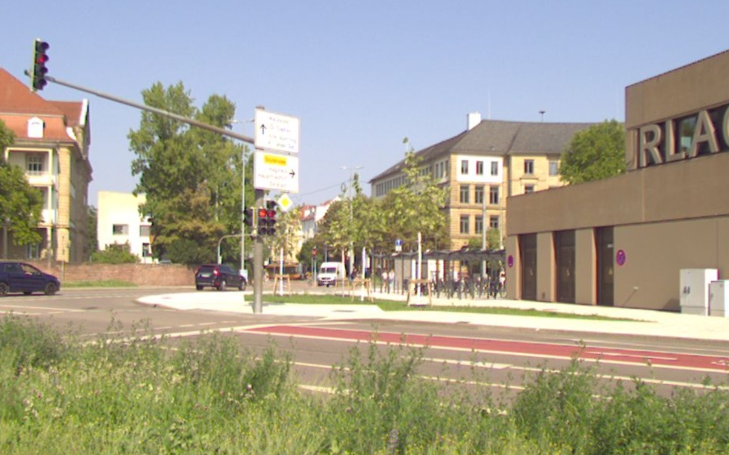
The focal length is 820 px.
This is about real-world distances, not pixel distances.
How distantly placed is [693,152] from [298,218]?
2025 cm

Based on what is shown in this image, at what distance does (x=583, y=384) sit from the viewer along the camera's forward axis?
10.5 metres

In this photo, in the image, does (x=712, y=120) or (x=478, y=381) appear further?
(x=712, y=120)

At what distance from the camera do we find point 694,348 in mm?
15656

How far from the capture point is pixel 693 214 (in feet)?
83.4

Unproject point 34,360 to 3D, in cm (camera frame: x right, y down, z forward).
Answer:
(-352, 138, 848)

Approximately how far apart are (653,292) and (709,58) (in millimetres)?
7291

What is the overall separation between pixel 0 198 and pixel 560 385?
248ft

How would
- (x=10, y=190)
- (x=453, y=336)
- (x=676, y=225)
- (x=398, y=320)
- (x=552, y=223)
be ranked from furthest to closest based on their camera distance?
(x=10, y=190), (x=552, y=223), (x=676, y=225), (x=398, y=320), (x=453, y=336)

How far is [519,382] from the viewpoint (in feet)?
34.9

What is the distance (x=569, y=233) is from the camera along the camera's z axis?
32.6 m

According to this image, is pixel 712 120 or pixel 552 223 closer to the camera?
pixel 712 120

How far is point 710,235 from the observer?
24640 millimetres

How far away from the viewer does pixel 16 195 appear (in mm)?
76900

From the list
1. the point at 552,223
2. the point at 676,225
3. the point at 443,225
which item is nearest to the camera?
the point at 676,225

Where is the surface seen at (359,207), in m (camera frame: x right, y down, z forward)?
(-0.26, -0.86, 35.99)

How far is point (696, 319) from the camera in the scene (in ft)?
75.5

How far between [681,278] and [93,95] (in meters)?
17.6

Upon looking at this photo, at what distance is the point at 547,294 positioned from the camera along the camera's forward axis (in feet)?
110

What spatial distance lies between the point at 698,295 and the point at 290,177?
1256cm

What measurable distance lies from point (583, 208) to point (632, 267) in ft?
12.1

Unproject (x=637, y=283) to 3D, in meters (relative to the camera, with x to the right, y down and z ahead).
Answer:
(9.11, 1.85, 27.98)

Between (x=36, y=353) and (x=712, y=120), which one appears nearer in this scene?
(x=36, y=353)
